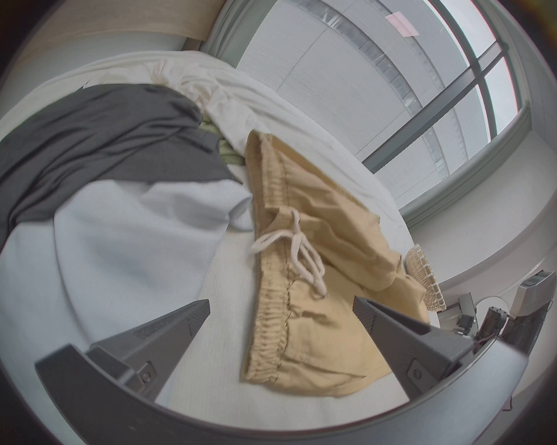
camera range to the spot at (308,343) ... 120mm
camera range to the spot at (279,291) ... 132mm
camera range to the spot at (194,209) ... 118mm
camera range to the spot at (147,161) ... 101mm
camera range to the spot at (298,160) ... 287mm
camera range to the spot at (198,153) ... 142mm
